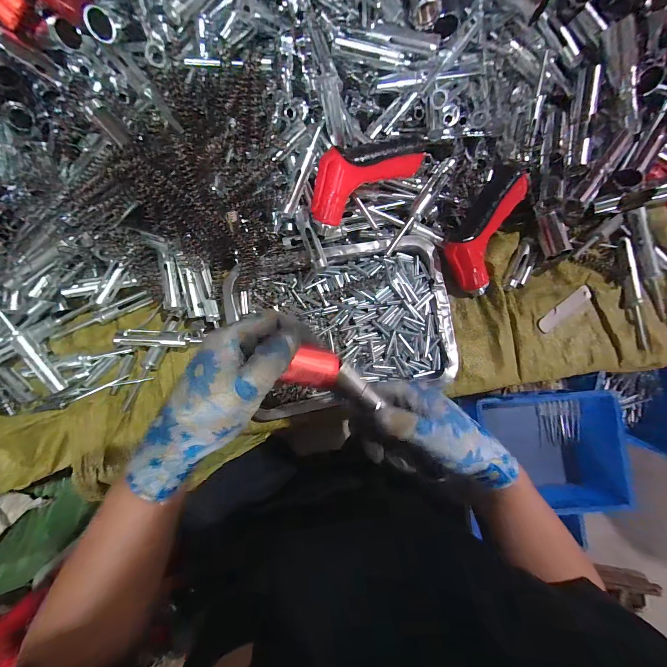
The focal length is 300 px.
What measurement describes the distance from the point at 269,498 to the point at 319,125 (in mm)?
506

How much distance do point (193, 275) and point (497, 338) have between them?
1.189ft

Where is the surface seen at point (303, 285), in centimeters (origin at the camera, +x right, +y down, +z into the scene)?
(-3.6, -5.8, 35.6)

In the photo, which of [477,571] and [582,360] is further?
[582,360]

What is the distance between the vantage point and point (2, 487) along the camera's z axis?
298 mm

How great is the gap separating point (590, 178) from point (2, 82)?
64.9 centimetres

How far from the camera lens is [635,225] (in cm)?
37.2

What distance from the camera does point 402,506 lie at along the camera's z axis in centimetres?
37.1

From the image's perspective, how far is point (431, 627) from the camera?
1.041ft

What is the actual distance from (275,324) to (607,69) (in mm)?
499

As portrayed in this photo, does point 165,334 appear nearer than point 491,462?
No

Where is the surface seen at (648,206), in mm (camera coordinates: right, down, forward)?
(383, -154, 362)

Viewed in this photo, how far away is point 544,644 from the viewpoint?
269mm

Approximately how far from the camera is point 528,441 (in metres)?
0.89

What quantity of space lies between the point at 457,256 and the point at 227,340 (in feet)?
0.87

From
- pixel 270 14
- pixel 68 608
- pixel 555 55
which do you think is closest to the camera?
pixel 68 608

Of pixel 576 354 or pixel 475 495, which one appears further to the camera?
pixel 576 354

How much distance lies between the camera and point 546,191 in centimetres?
34.4

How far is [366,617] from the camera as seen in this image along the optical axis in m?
0.34

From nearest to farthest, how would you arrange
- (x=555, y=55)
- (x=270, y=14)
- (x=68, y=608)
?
(x=68, y=608) < (x=270, y=14) < (x=555, y=55)

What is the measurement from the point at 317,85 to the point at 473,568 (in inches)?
21.11

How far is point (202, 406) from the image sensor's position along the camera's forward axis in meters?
0.20

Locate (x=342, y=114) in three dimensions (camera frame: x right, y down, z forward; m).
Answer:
(0.009, -0.233, 0.316)
